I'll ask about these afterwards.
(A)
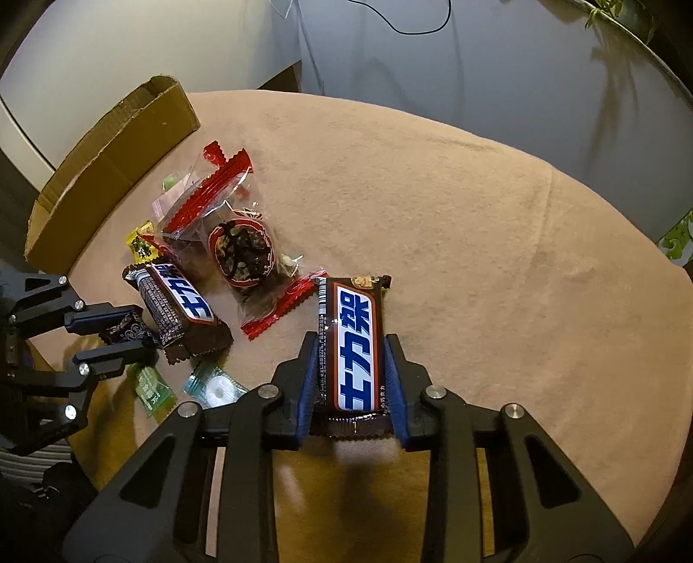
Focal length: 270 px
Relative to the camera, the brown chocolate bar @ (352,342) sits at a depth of 4.2 inches.
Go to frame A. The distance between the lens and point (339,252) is 5.8 inches.
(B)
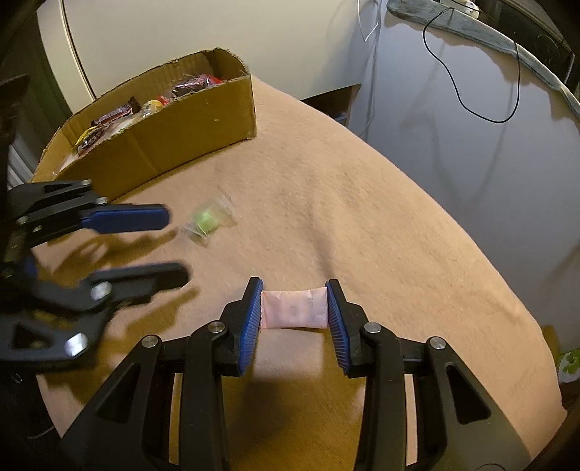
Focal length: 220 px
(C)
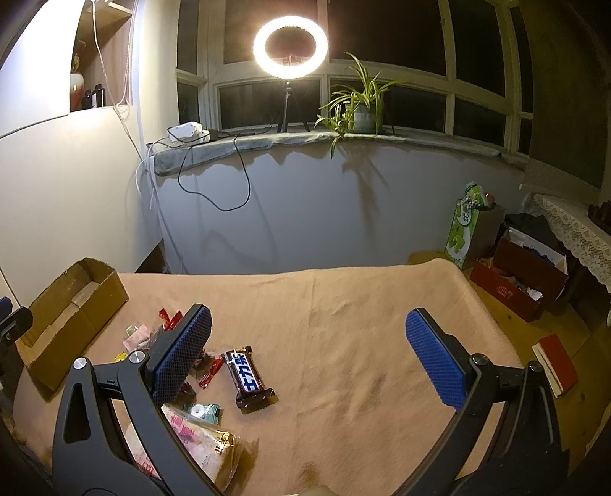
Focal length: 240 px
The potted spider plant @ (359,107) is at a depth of 24.2 inches.
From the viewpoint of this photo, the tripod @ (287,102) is 28.7 inches away.
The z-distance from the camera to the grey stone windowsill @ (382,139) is 26.0 inches.
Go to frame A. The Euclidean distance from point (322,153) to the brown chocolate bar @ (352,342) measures 5.5 inches.
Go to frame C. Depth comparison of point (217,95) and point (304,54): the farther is point (217,95).
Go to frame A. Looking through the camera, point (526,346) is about 4.6 inches away.
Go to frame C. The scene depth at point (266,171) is 27.6 inches.
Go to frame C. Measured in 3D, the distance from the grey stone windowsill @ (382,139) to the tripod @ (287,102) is 14.1 inches.
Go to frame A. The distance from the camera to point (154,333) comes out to 5.0 inches.
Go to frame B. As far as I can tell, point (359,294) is 4.9 inches from the camera.
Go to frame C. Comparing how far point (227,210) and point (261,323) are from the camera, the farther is point (227,210).
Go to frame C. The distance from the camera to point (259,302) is 13.3 inches.
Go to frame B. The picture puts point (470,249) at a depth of 5.3 inches.
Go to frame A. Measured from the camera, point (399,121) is 7.5 inches away.
